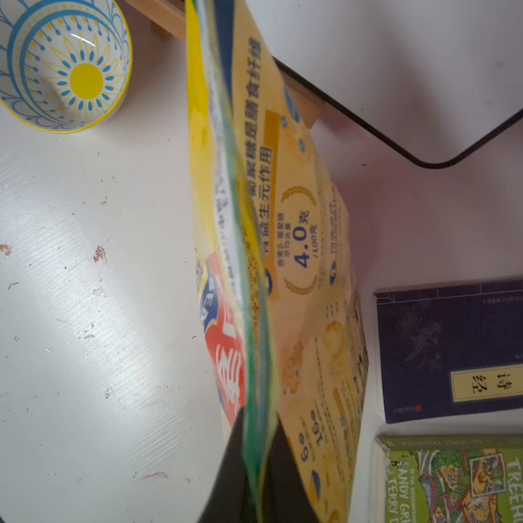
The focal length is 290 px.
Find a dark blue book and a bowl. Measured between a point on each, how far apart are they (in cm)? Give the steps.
Dark blue book: pixel (460, 334), depth ~ 32.2 cm
Bowl: pixel (53, 48), depth ~ 27.6 cm
Offset in the image plane ~ 49.1 cm
Depth offset = 32.2 - 27.6 = 4.6 cm
Total distance = sqrt(offset in the image plane**2 + depth offset**2) = sqrt(49.1**2 + 4.6**2) = 49.3 cm
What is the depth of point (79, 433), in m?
0.313
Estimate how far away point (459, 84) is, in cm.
20.6
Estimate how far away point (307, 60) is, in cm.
24.0
